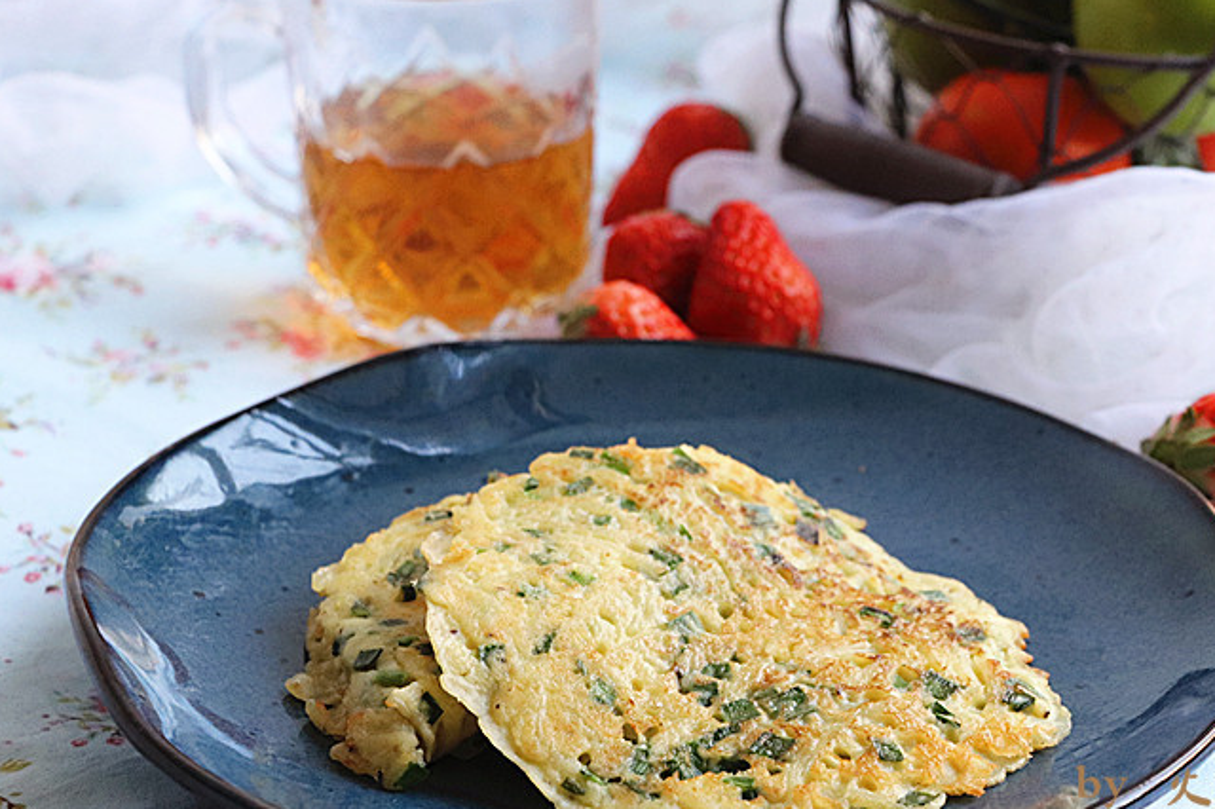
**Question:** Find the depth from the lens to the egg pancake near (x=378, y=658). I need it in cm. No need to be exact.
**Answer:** About 39 centimeters.

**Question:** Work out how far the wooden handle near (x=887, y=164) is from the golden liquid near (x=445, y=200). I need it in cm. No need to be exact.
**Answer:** About 13 centimeters.

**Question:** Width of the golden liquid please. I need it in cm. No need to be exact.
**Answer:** About 7 centimeters.

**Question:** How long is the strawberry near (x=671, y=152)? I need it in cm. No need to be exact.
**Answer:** About 5 centimeters.

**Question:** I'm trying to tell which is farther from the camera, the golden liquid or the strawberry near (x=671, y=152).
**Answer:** The strawberry.

